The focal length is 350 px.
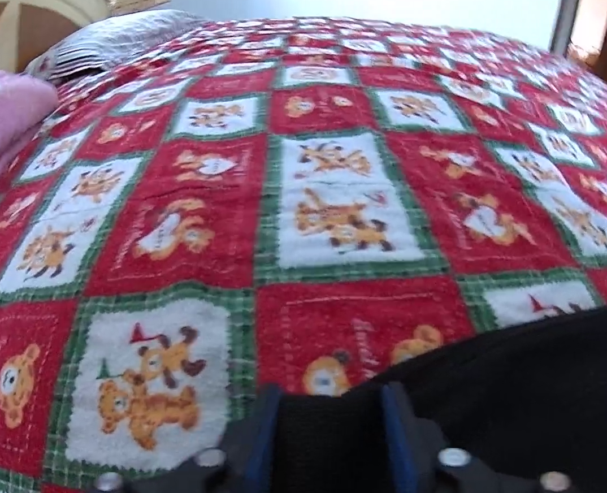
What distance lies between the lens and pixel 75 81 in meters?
0.578

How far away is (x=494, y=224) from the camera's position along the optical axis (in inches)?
7.52

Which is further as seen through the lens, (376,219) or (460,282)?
(376,219)

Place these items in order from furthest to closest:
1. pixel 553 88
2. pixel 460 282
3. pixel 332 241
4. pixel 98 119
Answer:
pixel 553 88
pixel 98 119
pixel 332 241
pixel 460 282

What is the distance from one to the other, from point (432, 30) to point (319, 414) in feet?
3.897

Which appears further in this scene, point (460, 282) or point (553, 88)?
point (553, 88)

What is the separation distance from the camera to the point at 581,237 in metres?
0.187

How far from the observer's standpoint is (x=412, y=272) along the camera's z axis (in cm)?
16.3

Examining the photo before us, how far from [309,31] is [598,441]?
852 millimetres

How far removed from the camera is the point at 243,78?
0.393 m

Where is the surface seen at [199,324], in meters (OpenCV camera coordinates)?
(-0.046, 0.033, 0.143)

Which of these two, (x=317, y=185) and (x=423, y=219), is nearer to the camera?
(x=423, y=219)

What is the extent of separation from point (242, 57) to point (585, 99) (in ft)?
2.250

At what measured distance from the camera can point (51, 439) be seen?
0.101 m

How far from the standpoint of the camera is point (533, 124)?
0.347 meters

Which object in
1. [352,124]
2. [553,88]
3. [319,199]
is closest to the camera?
[319,199]

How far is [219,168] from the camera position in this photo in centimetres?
23.8

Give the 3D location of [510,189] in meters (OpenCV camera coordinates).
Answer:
(0.150, -0.048, 0.221)

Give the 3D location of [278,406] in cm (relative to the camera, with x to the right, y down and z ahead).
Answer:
(-0.8, 5.0, 10.1)

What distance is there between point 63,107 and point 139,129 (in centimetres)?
26.1

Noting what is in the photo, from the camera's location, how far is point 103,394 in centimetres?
11.8

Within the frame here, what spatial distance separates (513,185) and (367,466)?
0.225 m

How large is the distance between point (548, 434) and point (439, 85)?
39.7cm
